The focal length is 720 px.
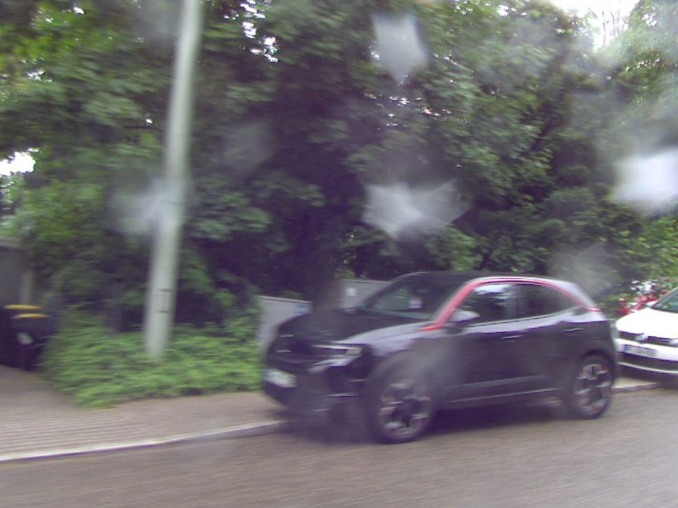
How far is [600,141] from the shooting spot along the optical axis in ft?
44.3

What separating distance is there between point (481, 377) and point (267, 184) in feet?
13.4

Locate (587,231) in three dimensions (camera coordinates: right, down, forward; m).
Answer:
(4.42, -0.39, 13.23)

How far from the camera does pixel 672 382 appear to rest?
1058cm

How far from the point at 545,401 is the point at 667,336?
2.85 m

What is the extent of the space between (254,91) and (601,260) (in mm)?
7914

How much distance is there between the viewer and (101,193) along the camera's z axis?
8.73 meters

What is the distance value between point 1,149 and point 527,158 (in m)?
8.84

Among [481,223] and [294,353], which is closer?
[294,353]

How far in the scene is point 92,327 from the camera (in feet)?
29.4

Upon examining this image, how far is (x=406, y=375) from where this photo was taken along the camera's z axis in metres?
6.67

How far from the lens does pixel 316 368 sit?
6.64 m

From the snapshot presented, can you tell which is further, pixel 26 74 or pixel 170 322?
pixel 170 322

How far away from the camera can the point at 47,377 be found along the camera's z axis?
985 centimetres

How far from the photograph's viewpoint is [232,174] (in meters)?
11.9

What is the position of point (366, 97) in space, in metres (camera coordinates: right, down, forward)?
(0.38, -2.18, 10.45)

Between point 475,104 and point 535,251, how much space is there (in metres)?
2.84

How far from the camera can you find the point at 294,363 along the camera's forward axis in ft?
22.4

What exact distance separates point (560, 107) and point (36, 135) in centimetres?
927

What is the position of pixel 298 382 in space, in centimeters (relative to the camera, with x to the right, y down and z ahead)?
(-39, 116, 675)

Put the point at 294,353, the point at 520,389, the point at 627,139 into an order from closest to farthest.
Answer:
the point at 294,353 < the point at 520,389 < the point at 627,139

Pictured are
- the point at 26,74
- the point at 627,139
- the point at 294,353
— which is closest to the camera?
the point at 294,353

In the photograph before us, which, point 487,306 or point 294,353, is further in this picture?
point 487,306
